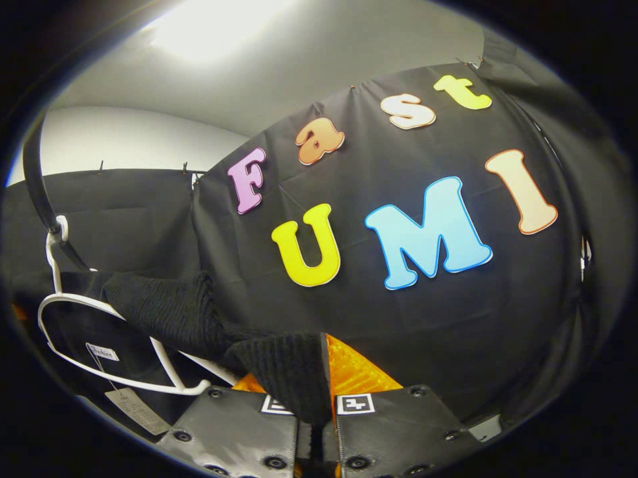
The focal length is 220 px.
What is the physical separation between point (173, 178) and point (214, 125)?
1680 millimetres

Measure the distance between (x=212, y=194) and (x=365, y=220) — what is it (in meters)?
0.916

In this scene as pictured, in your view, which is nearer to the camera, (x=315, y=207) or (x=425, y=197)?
(x=425, y=197)

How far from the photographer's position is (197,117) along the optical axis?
1.849 meters

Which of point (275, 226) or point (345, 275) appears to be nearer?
point (345, 275)

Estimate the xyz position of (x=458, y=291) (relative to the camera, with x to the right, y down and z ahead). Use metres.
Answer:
(0.393, 0.164, 0.491)

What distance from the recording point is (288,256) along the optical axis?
2.719ft

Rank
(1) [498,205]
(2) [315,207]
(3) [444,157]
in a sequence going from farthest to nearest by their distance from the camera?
(2) [315,207]
(3) [444,157]
(1) [498,205]

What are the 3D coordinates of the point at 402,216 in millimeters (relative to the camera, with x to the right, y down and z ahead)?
(255, -80, 614)

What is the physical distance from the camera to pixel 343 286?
2.273 feet

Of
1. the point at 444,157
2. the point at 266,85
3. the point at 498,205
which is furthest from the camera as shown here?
the point at 266,85

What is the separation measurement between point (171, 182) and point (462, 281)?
1.524 metres

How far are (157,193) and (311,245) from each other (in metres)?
0.977

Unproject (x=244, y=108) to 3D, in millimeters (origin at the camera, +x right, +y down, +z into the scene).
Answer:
(-877, -1778, 1983)

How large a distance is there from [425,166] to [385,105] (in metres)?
0.370

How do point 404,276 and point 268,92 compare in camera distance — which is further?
point 268,92

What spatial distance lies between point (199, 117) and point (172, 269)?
7.172ft

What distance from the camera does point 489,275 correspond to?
0.441m

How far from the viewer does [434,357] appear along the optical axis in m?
0.487

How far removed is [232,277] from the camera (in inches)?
37.38

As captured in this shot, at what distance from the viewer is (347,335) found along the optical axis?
65.3cm

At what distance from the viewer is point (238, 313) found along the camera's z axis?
87.8 cm

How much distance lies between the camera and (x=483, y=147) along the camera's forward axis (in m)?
0.465
